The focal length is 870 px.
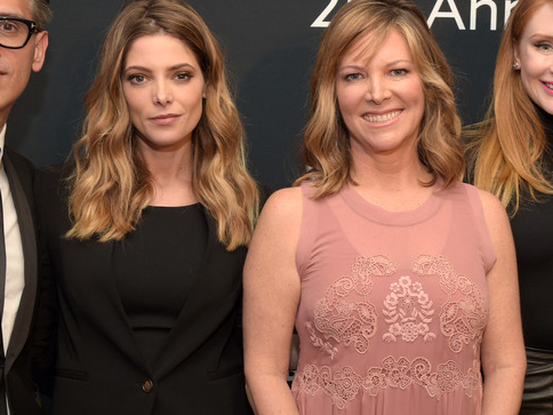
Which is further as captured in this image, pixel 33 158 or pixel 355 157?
pixel 33 158

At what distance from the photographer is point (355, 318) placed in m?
2.03

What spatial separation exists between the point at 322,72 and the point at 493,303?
0.72 metres

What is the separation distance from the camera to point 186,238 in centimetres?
235

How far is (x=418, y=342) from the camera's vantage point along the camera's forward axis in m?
2.03

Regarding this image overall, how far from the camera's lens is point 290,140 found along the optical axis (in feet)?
10.1

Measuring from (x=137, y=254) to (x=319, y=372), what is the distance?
22.6 inches

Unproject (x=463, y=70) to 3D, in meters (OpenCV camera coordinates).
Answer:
(0.66, -0.48, 3.04)

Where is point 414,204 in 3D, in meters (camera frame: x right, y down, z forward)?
(0.35, -0.01, 2.17)

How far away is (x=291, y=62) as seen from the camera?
3021 mm

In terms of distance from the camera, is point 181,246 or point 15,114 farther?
point 15,114

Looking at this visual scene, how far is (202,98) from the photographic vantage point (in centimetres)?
249

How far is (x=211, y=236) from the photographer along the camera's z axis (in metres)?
2.33

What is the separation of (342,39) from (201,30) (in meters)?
0.47

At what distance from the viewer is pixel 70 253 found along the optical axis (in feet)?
7.59

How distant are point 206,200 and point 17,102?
3.23ft

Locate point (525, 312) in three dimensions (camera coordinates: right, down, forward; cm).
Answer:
(70, 29, 238)

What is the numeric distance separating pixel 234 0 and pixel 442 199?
46.6 inches

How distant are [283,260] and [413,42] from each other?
0.62m

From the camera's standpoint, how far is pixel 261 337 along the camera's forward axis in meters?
2.13

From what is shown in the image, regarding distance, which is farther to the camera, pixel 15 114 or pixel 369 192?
pixel 15 114
